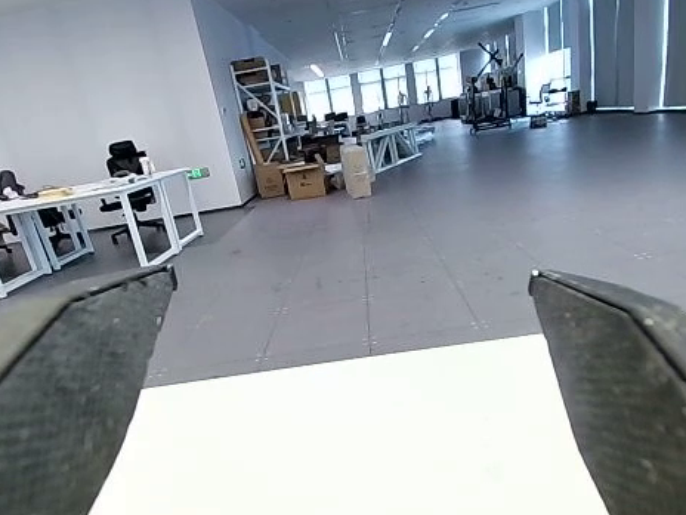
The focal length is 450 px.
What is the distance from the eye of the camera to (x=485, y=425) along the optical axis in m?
0.33

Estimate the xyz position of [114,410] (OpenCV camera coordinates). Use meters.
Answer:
(-0.038, 0.025, 0.076)

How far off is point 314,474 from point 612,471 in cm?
28.2

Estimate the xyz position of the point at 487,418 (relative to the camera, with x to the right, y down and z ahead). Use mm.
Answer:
(109, 121, 333)

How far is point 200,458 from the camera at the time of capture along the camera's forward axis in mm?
354

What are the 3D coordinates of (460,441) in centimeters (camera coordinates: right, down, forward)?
(8.4, 13.2, 31.6)

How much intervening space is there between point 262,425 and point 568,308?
0.34 m

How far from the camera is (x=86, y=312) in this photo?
2.75 inches

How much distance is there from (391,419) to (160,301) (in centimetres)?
29.6

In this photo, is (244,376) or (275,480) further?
(244,376)

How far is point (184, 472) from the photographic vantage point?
34.3 centimetres

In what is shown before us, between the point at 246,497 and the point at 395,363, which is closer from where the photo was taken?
the point at 246,497

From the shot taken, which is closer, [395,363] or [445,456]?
[445,456]

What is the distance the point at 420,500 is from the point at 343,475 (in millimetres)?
58

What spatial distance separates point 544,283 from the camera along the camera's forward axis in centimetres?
8.8

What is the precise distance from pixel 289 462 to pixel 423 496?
103mm

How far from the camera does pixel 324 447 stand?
1.109 feet

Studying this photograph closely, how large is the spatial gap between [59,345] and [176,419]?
384mm

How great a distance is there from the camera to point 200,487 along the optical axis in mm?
325

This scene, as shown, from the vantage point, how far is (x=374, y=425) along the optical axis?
0.35 metres

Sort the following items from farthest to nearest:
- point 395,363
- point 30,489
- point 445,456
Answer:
point 395,363 → point 445,456 → point 30,489

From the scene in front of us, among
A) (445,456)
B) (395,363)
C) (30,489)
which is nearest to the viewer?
(30,489)

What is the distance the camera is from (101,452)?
0.07 metres
